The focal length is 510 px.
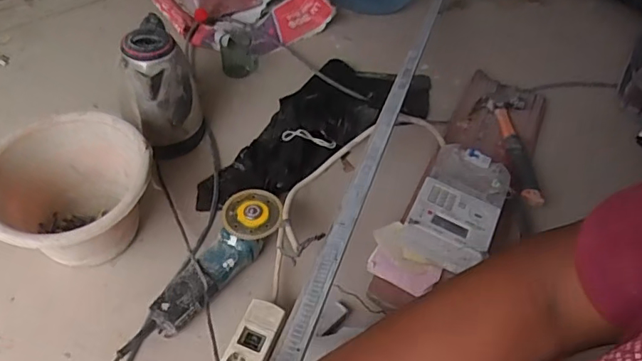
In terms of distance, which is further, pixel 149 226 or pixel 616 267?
pixel 149 226

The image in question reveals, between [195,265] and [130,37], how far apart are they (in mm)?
403

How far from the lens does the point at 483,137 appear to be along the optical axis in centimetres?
106.4

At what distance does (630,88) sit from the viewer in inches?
47.41

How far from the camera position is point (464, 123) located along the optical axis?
43.52 inches

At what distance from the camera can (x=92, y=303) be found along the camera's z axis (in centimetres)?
81.9

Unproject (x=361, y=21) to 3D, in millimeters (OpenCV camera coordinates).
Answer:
(109, -424, 1370)

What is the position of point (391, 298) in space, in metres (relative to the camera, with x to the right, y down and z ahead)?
(0.111, 0.188, 0.814)

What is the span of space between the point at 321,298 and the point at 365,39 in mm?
954

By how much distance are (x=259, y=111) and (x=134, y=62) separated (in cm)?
36.7

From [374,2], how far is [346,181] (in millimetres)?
600

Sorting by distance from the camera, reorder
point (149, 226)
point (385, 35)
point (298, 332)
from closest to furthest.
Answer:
point (298, 332)
point (149, 226)
point (385, 35)

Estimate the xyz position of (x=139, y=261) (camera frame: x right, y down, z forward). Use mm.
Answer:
(-306, 136, 864)

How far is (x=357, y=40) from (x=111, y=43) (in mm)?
600

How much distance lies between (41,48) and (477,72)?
1022 millimetres

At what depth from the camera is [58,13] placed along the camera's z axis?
124.8 centimetres

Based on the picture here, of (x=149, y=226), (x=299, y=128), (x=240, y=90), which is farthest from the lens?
(x=240, y=90)

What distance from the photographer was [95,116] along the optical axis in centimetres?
83.1

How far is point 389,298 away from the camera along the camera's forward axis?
0.81m

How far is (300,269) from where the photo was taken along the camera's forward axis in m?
0.78

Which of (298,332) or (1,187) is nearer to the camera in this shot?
(298,332)

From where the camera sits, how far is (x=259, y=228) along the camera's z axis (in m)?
0.83

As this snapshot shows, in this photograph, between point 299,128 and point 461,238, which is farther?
point 299,128
